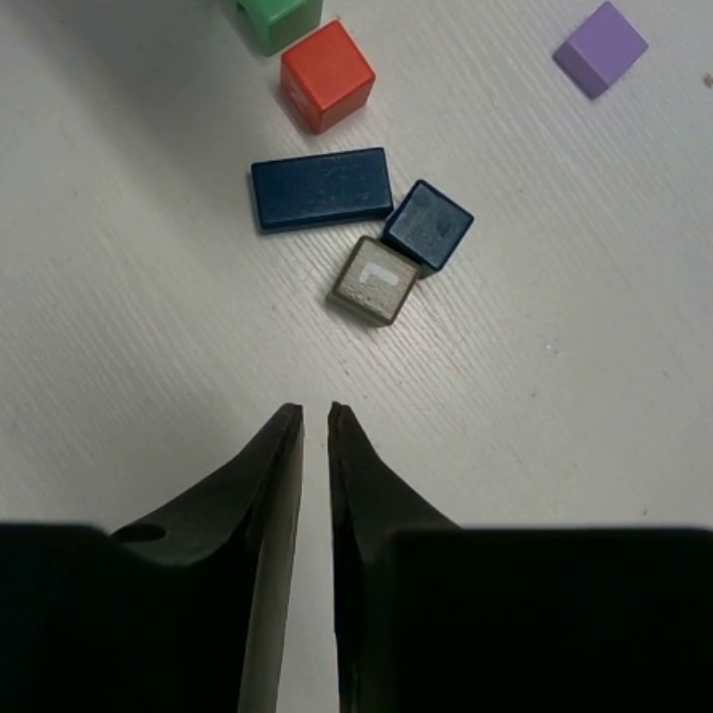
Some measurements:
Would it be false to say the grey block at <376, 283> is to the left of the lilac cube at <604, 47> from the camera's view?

no

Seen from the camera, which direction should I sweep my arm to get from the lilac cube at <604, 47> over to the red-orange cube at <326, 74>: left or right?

left

